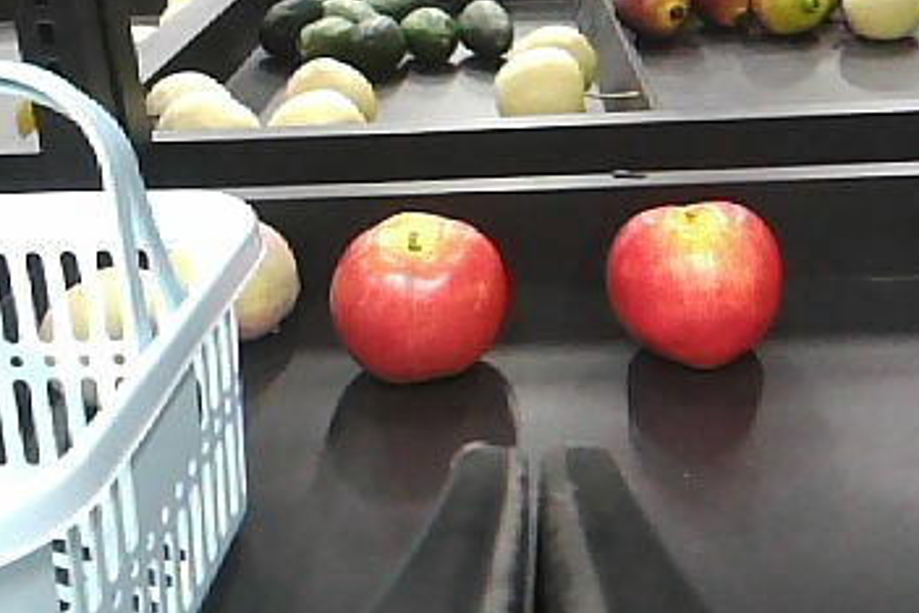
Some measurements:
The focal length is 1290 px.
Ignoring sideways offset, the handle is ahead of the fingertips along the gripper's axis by 12.1 inches.
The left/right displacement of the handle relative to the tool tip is 5.3 inches left.
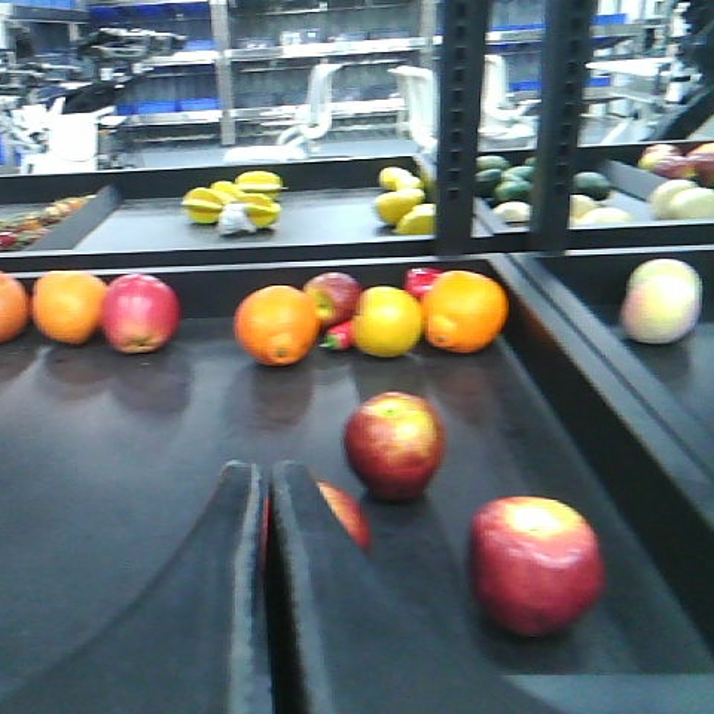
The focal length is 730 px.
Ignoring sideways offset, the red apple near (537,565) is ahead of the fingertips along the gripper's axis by 9.5 inches.
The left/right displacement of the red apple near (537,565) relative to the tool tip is 6.3 inches right.
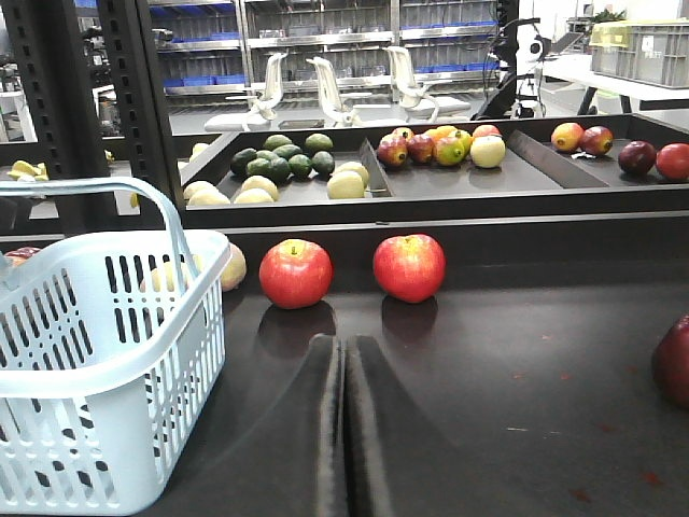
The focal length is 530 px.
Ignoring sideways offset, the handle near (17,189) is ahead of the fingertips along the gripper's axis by 12.0 inches.
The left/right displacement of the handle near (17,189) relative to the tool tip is 9.7 inches left.
